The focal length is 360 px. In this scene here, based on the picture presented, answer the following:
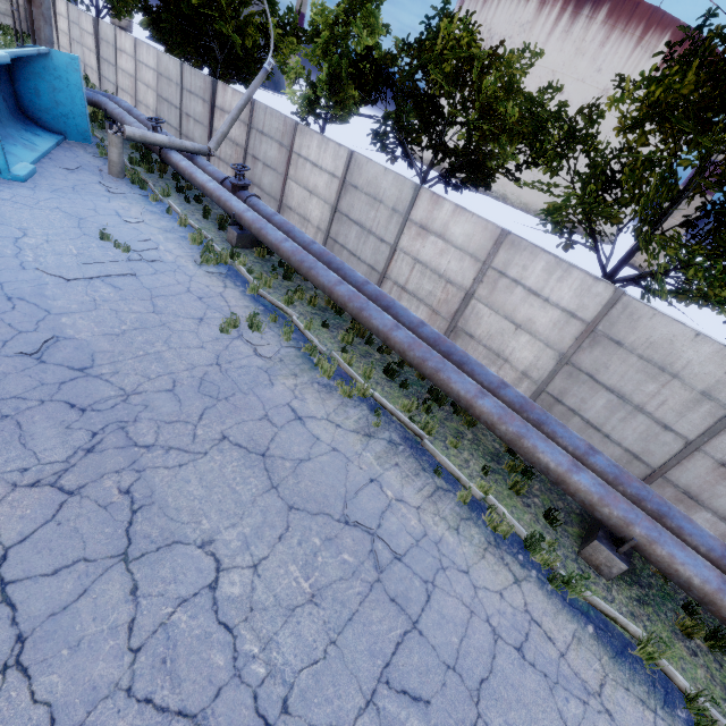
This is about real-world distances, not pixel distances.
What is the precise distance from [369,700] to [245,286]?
354 inches

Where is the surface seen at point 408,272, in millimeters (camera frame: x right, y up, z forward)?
(1404, 2756, 11094)

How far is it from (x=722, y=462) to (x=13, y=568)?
11202 millimetres

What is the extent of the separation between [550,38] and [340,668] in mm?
82950

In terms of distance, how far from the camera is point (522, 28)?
5969 cm

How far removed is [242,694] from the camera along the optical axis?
357 centimetres

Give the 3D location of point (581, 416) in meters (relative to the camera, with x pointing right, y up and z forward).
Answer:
(5.24, -1.29, 8.70)

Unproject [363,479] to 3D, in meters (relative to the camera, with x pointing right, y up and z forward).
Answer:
(0.01, -1.95, 6.09)

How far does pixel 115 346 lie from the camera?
660 centimetres

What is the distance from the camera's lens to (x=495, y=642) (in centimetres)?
479

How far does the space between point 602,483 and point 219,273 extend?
32.8 feet

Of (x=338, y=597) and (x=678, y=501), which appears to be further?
(x=678, y=501)

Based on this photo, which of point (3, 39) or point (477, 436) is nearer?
point (477, 436)

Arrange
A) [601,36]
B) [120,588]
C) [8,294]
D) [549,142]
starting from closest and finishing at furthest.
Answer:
[120,588], [8,294], [549,142], [601,36]

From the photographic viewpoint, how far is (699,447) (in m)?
7.30

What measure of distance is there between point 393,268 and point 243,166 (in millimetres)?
6464

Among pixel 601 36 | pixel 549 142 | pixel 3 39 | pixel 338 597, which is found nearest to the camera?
pixel 338 597

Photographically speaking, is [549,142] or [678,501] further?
[549,142]

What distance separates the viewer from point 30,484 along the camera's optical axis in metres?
4.38

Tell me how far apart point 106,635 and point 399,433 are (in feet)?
17.0

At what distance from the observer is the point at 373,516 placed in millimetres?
5617

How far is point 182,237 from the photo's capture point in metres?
11.0

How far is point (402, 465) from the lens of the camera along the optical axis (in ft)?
22.0
